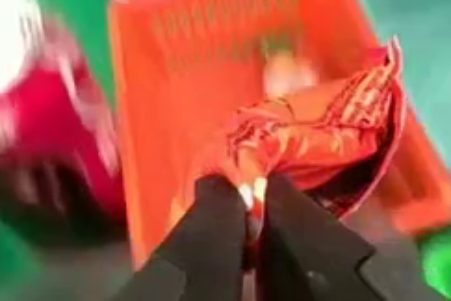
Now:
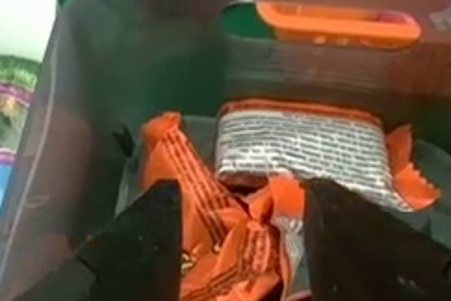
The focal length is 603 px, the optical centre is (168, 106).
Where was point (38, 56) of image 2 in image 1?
out of view
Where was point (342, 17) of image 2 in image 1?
hidden
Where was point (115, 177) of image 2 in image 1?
out of view
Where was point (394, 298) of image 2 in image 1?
on the gripper
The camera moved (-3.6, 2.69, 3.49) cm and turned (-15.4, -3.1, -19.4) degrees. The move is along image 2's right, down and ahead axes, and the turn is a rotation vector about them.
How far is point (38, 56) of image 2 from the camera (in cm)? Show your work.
Match in image 1: out of view, so can't triangulate
Depth ≈ 22.0 cm
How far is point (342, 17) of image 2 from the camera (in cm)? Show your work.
Match in image 1: hidden, so can't triangulate
Depth ≈ 17.0 cm
